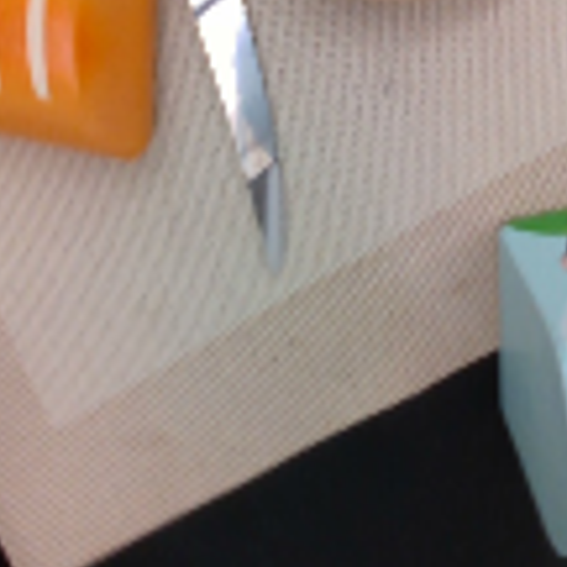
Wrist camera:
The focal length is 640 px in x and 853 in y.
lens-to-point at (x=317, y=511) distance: 9.3 inches
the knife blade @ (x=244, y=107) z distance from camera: 7.7 inches
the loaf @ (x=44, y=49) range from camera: 6.9 inches
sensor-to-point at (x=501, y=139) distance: 7.9 inches
